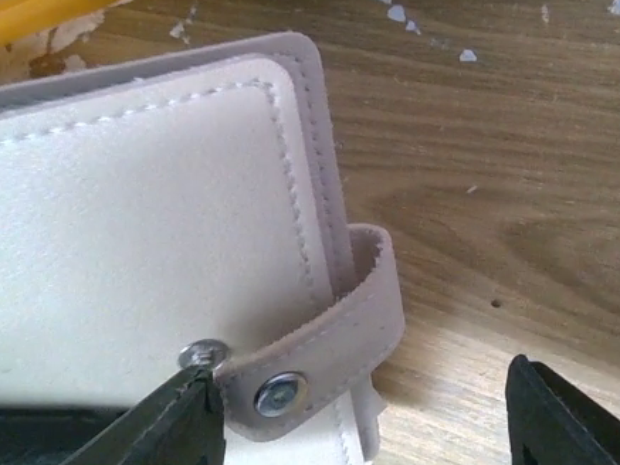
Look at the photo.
Input: Of the spot at (430, 150) and the spot at (603, 417), which sits deeper in the scene? Answer in a sentence.
Output: Of the spot at (430, 150) and the spot at (603, 417), the one farther from the camera is the spot at (430, 150).
Input: What's the distance between the spot at (94, 97) and the spot at (485, 228) in mm? Answer in a sentence.
Output: The straight-line distance between the spot at (94, 97) and the spot at (485, 228) is 98 mm.
Input: The spot at (603, 417) and the spot at (424, 451): distance in mm? Answer in a sentence.
Output: As the crow flies, the spot at (603, 417) to the spot at (424, 451) is 91 mm.
